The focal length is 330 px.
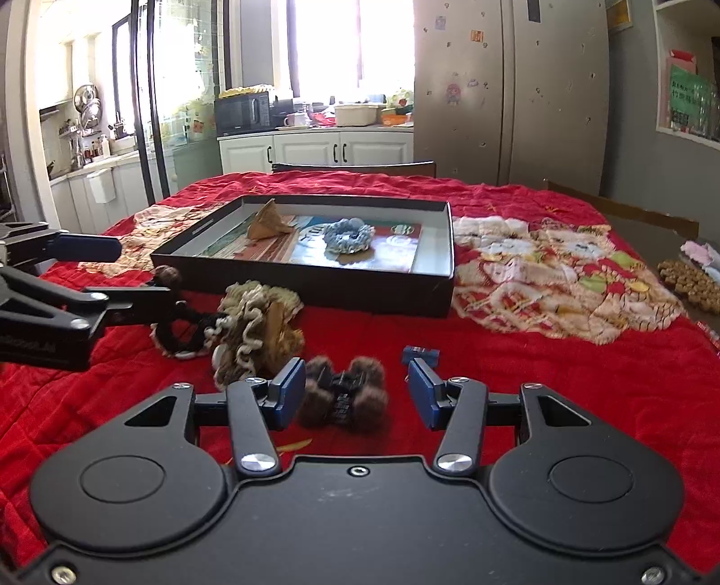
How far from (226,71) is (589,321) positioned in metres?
2.731

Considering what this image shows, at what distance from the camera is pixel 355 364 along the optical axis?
0.658ft

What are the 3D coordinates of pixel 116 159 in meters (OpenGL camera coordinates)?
(-2.064, 1.057, -2.166)

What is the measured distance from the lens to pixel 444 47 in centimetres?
114.3

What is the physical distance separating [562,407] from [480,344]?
17.9cm

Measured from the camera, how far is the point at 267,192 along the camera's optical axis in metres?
0.637

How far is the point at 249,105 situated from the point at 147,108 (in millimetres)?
676

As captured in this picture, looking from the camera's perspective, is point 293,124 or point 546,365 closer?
point 546,365

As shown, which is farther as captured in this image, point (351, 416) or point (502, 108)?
point (502, 108)

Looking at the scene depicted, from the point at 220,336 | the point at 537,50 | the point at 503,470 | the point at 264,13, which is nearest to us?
the point at 503,470

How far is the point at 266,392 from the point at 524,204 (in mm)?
584

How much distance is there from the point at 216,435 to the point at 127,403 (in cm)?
8.4

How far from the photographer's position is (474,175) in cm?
140.0

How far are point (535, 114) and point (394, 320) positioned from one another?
138.7 cm

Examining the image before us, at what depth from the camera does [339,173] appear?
0.703 m

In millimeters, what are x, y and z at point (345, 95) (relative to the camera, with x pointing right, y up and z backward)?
(-89, 1301, -2061)

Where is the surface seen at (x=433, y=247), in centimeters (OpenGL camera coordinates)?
(8.7, 4.2, -38.5)

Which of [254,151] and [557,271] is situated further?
[254,151]

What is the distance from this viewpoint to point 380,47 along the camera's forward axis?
6.142ft

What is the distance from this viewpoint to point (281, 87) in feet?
6.930

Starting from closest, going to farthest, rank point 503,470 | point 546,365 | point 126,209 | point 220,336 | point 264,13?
point 503,470 < point 546,365 < point 220,336 < point 264,13 < point 126,209

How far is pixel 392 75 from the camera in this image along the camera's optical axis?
195.1cm

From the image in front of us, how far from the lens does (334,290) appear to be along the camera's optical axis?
28.8cm
